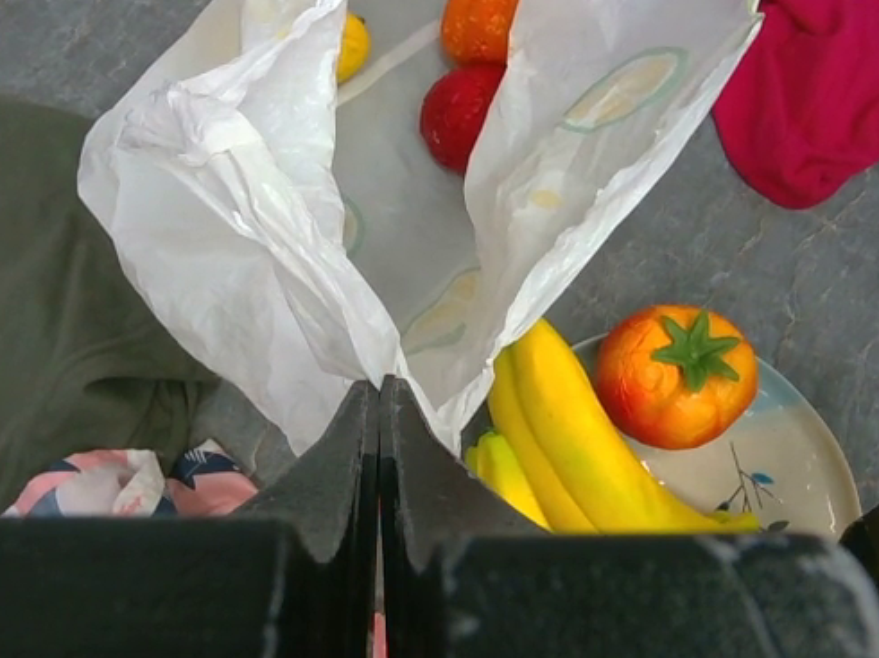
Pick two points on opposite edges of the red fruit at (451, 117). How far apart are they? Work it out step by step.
True span ≈ 5.8 cm
Endpoints: (436, 157), (472, 66)
Apparent span = sqrt((472 - 436)^2 + (157 - 66)^2) = 98 px
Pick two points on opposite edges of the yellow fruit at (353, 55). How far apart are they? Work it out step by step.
True span ≈ 3.5 cm
Endpoints: (350, 76), (359, 19)
Apparent span = sqrt((359 - 350)^2 + (76 - 19)^2) = 58 px
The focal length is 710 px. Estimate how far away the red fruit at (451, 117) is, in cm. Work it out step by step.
Distance = focal length * true span / apparent span = 710 * 5.8 / 98 = 42.0 cm
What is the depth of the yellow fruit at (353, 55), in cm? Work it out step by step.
Distance = focal length * true span / apparent span = 710 * 3.5 / 58 = 42.8 cm
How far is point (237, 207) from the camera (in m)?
0.17
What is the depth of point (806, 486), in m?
0.39
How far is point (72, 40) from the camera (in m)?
0.48
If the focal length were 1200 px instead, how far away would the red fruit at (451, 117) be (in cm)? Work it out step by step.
Distance = focal length * true span / apparent span = 1200 * 5.8 / 98 = 71.0 cm
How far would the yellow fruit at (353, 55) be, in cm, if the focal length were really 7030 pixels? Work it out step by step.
Distance = focal length * true span / apparent span = 7030 * 3.5 / 58 = 424.2 cm
